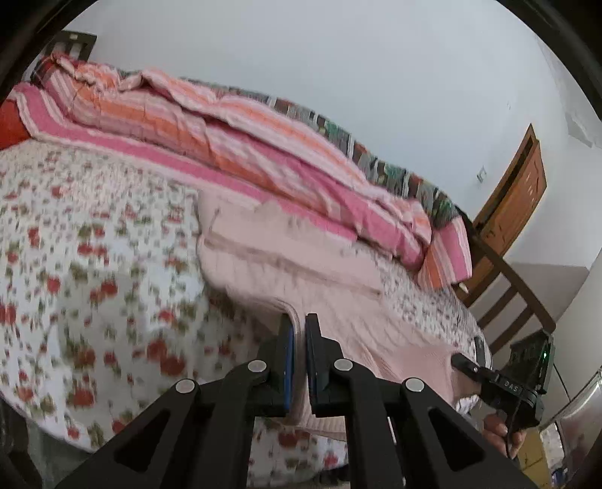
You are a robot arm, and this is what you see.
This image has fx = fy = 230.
**How much distance separates the camera from the pale pink knitted sweater at (x=301, y=263)?
1) 14.8 inches
2) 7.3 inches**
1) 14.8 inches

**For this image, determine the depth of the spot at pixel (x=139, y=192).
1) 12.5 inches
2) 89.3 inches
3) 24.1 inches
4) 46.4 inches**
1) 12.5 inches

**distance from camera to the spot at pixel (x=175, y=310)?
1) 8.3 inches
2) 4.3 inches**
1) 8.3 inches

**The spot at pixel (x=110, y=191): less than 18 inches from camera?
1) Yes
2) No**
1) Yes

